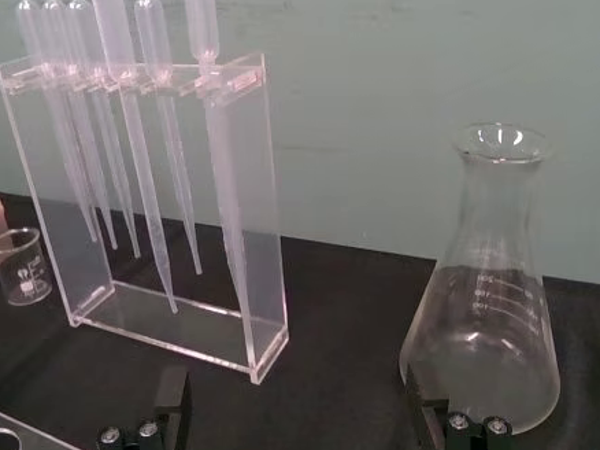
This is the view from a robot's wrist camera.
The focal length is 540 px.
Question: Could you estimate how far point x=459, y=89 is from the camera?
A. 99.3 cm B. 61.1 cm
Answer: B

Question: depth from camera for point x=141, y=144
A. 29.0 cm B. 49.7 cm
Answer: A

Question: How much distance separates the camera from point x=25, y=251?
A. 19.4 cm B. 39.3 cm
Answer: B

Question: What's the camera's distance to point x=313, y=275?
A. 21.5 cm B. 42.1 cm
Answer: B

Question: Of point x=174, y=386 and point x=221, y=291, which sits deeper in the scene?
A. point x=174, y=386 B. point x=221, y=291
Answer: B

